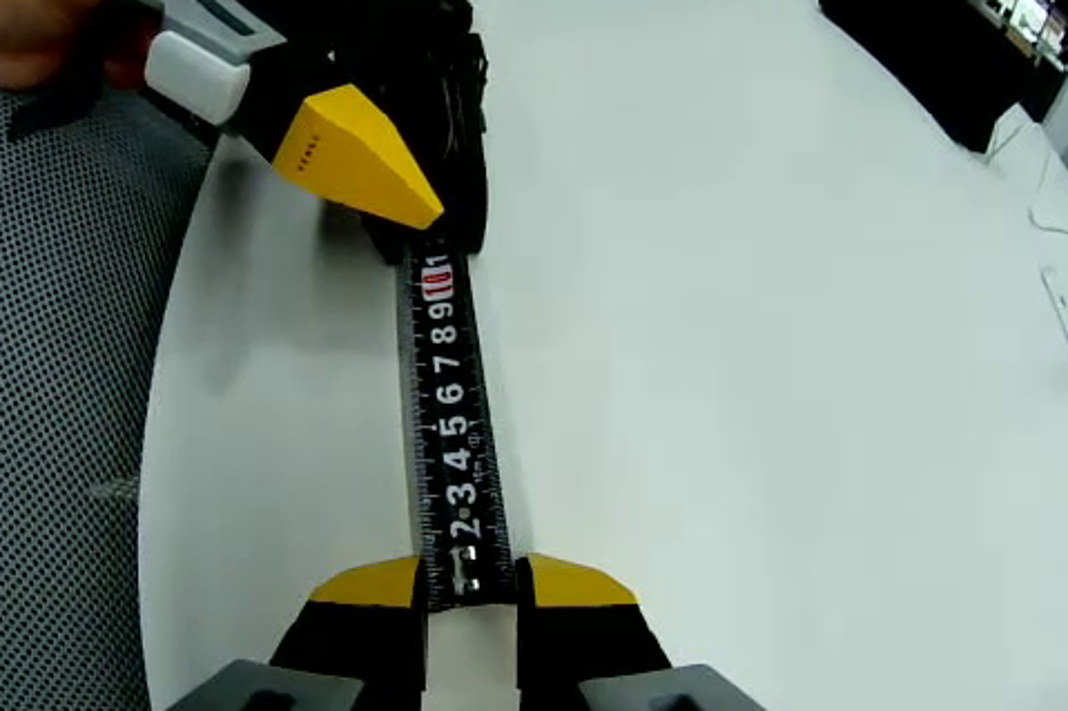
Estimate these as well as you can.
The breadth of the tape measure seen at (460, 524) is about 21 mm.
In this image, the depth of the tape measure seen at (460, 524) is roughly 110 mm.
